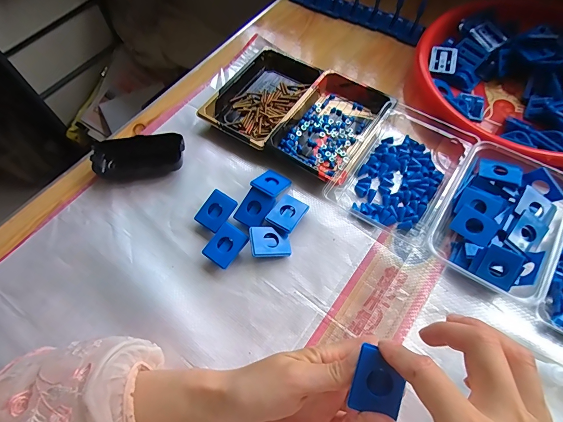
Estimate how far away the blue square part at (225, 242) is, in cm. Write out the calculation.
Edges: (238, 228), (212, 261)
Actual span ≈ 4.7 cm
Span in the image = √((238 - 212)² + (261 - 228)²) = 42 px
Focal length ≈ 340 px
Depth = focal length × actual span / span in the image = 340 × 4.7 / 42 = 38.0 cm
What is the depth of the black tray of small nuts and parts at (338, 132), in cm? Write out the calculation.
Edges: (361, 84), (299, 165)
Actual span ≈ 13.4 cm
Span in the image = √((361 - 299)² + (165 - 84)²) = 102 px
Depth = focal length × actual span / span in the image = 340 × 13.4 / 102 = 44.7 cm
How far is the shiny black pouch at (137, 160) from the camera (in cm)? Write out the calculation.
Edges: (91, 164), (184, 149)
Actual span ≈ 12.0 cm
Span in the image = √((184 - 91)² + (164 - 149)²) = 94 px
Depth = focal length × actual span / span in the image = 340 × 12.0 / 94 = 43.4 cm
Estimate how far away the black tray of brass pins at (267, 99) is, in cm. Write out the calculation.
Edges: (288, 55), (227, 133)
Actual span ≈ 13.9 cm
Span in the image = √((288 - 227)² + (133 - 55)²) = 99 px
Depth = focal length × actual span / span in the image = 340 × 13.9 / 99 = 47.7 cm
